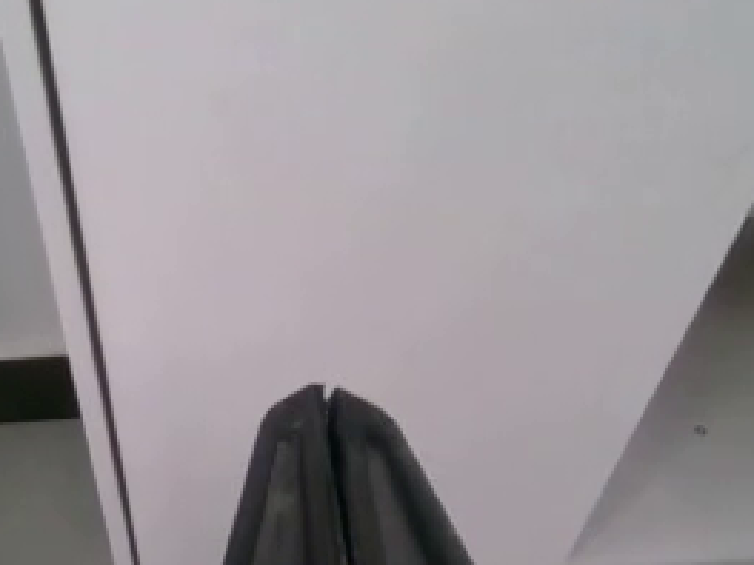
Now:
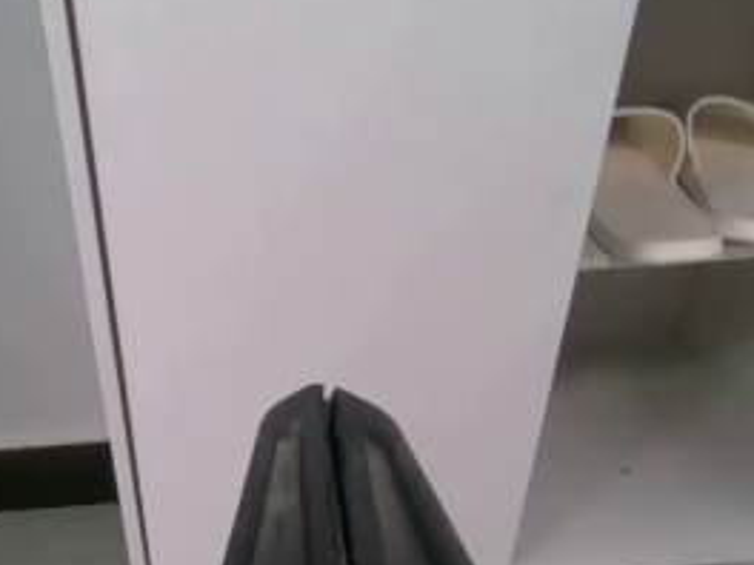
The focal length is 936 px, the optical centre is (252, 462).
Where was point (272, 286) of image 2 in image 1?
[313, 262]
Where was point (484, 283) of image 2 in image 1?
[599, 260]
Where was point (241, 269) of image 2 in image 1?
[272, 240]
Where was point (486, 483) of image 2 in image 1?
[556, 478]
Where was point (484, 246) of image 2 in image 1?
[608, 215]
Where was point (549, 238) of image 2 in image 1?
[699, 205]
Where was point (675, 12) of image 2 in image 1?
out of view
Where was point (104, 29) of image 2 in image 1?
out of view
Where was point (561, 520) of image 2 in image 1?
[625, 494]
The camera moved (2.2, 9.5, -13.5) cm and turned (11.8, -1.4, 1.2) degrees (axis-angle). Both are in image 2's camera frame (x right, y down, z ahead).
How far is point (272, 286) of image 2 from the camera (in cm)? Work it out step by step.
In image 1: (313, 262)
Lens distortion: small
Corrected for the turn = (313, 262) rotated by (-11.8, 1.4, -1.2) degrees = (332, 456)
Parallax in y = 456 − 286 = 170 px
Pixels from centre = 456 − 462 = -6 px
Depth = (focal length × move down − pixels from centre × move ahead) ÷ parallax = (936 × 9.5 − (-6) × (-13.5)) ÷ 170 = (8892 − 81) ÷ 170 = 8811 ÷ 170 = 51.8 cm
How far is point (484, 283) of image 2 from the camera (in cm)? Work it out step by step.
In image 1: (599, 260)
Lens distortion: small
Corrected for the turn = (599, 260) rotated by (-11.8, 1.4, -1.2) degrees = (615, 448)
Parallax in y = 448 − 283 = 165 px
Pixels from centre = 448 − 462 = -14 px
Depth = (focal length × move down − pixels from centre × move ahead) ÷ parallax = (936 × 9.5 − (-14) × (-13.5)) ÷ 165 = (8892 − 189) ÷ 165 = 8703 ÷ 165 = 52.7 cm
